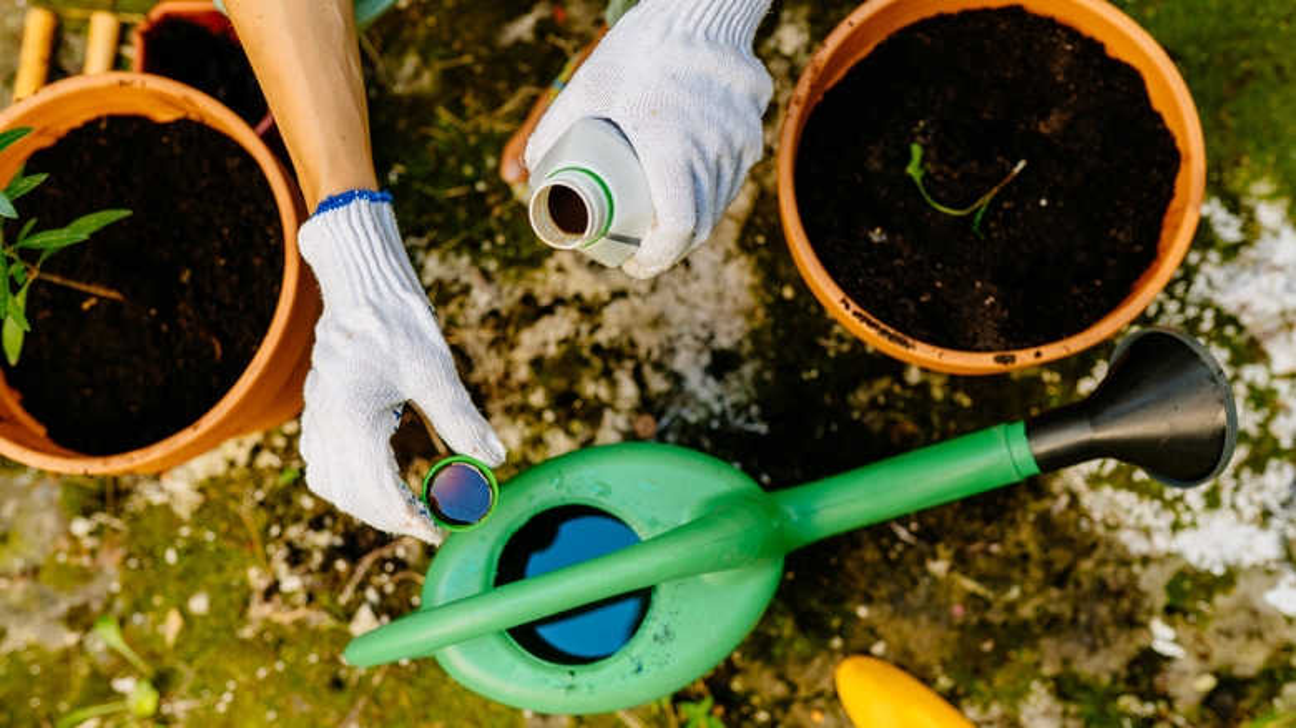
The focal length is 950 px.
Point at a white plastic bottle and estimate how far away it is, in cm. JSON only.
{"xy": [592, 193], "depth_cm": 44.8}
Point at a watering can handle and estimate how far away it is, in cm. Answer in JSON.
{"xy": [587, 580], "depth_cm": 49.3}
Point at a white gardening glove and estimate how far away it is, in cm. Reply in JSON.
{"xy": [378, 368], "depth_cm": 53.8}
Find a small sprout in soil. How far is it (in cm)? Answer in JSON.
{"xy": [952, 211], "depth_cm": 64.8}
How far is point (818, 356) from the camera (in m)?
0.754
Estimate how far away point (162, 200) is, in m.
0.659
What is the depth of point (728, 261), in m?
0.765
